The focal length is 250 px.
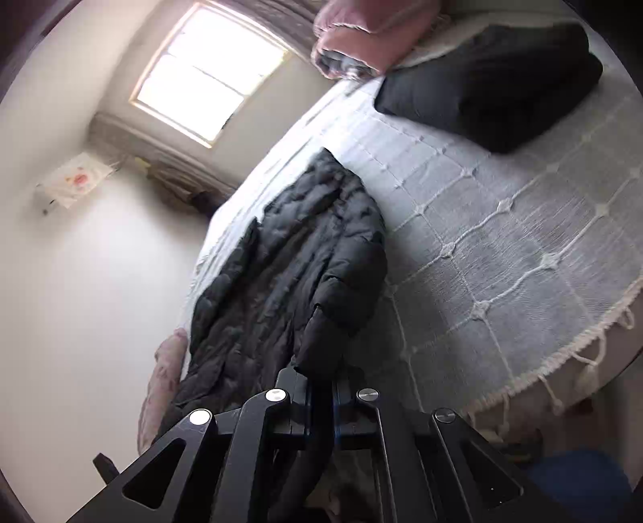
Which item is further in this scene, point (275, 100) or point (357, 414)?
point (275, 100)

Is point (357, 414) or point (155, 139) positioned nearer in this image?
point (357, 414)

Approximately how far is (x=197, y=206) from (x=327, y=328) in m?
2.81

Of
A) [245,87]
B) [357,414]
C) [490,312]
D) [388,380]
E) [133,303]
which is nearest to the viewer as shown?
[357,414]

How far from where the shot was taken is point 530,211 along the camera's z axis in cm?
15.8

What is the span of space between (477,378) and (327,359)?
12.7 centimetres

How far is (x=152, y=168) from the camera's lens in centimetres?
209.5

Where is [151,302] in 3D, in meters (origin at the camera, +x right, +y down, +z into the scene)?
(-1.389, 0.200, 1.651)

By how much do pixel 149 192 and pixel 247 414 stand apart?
119.44 inches

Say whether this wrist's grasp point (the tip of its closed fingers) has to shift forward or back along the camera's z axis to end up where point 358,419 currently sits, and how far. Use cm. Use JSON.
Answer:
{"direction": "back", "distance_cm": 5.6}

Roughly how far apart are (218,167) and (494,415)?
120.41 inches

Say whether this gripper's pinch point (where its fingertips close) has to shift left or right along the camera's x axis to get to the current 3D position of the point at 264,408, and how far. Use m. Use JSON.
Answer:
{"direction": "left", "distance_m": 0.020}

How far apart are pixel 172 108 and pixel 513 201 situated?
10.665ft

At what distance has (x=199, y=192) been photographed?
231.0 cm

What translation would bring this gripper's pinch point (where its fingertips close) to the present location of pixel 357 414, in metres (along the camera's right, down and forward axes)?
(0.011, 0.010, -0.054)

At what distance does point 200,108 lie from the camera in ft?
6.77

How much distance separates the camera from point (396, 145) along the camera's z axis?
390mm

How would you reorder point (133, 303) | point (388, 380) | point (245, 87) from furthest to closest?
point (245, 87), point (133, 303), point (388, 380)

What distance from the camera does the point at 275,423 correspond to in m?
0.07

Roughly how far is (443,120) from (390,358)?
28.3cm

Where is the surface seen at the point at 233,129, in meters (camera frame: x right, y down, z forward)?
(-0.989, -1.640, 2.254)

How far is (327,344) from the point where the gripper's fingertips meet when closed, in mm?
27

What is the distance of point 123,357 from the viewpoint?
1.24 m

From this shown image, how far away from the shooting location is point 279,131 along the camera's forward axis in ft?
7.67

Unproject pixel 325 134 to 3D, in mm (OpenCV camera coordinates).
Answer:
(9, -499, 762)

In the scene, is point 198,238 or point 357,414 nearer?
point 357,414

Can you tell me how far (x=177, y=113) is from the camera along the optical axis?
2.03m
